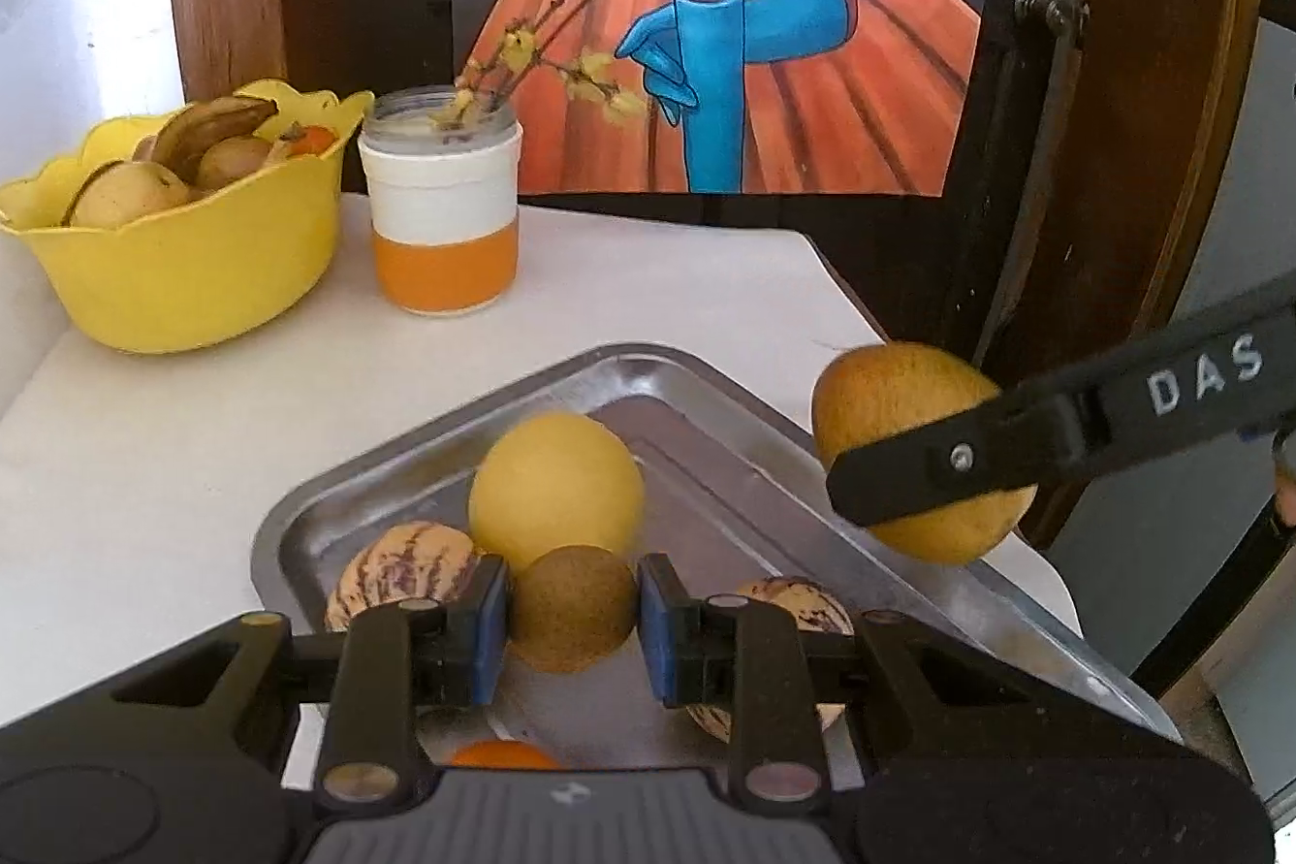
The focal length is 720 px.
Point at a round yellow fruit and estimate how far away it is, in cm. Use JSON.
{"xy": [557, 489], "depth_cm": 20.8}
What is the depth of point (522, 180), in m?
0.701
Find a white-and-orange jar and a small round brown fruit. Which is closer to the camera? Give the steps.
White-and-orange jar: pixel (443, 212), depth ~ 32.6 cm
Small round brown fruit: pixel (572, 622), depth ~ 13.4 cm
Compare the depths: 13.4 < 32.6
Closer to the camera: small round brown fruit
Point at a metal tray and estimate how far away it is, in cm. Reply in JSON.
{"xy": [664, 372], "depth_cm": 30.7}
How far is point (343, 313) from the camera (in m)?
0.365
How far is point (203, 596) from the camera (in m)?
0.221
